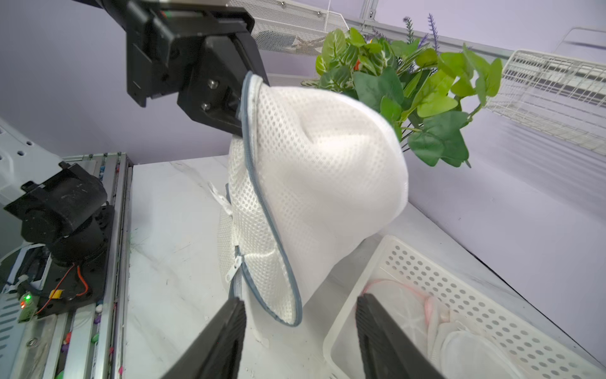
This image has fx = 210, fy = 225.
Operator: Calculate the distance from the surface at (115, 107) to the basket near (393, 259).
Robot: ~73.4 cm
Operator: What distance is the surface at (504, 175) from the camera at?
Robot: ~46.1 cm
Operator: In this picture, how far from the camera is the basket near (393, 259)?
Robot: ~43.5 cm
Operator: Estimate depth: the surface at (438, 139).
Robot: ~24.6 cm
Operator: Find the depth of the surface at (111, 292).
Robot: ~33.8 cm
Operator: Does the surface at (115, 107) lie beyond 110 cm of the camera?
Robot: No
